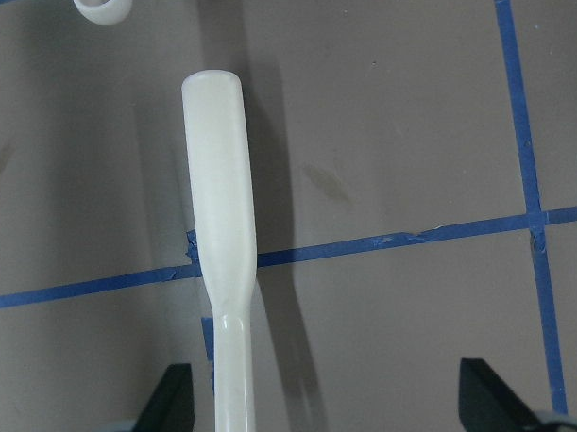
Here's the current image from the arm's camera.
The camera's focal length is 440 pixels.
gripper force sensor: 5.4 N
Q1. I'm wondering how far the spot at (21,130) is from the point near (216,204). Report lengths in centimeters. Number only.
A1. 18

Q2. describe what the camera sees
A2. A long off-white object lies across blue tape lines on a grey surface, with part of another white object at the top left and dark gripper tips at the bottom edge.

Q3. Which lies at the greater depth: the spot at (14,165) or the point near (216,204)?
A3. spot at (14,165)

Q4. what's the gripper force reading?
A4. The gripper force reads 5.4 N.

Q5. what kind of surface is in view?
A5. It's a flat grey surface marked with strips of blue tape.

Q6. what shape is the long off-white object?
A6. It's long and straight, with a wide rounded end that tapers into a narrower handle-like section.

